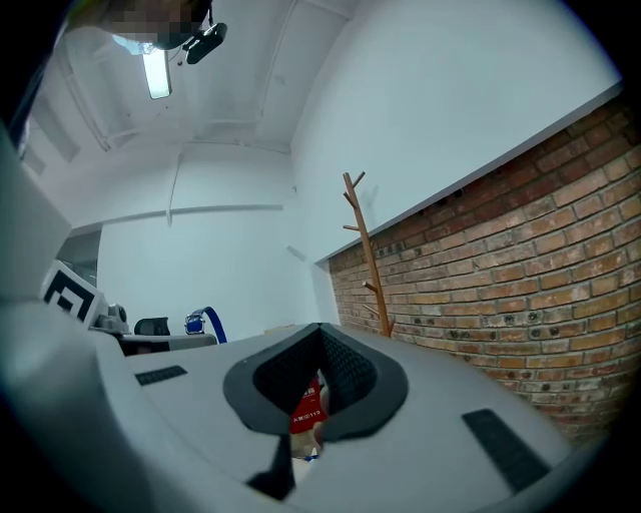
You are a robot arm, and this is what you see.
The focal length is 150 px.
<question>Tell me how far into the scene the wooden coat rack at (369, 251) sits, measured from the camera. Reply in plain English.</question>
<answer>From the lens, the wooden coat rack at (369, 251) is about 63.7 cm away.</answer>
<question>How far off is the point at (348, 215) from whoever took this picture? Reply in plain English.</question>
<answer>The point at (348, 215) sits 92.1 cm from the camera.</answer>
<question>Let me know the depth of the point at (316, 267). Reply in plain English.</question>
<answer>The depth of the point at (316, 267) is 152.0 cm.</answer>
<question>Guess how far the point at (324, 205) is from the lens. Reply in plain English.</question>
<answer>Seen from the camera, the point at (324, 205) lies at a depth of 118.0 cm.</answer>
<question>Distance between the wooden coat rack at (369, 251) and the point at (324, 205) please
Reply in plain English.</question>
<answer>From the wooden coat rack at (369, 251) to the point at (324, 205) it is 68.7 cm.</answer>
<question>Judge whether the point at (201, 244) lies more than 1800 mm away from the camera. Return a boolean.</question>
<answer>false</answer>
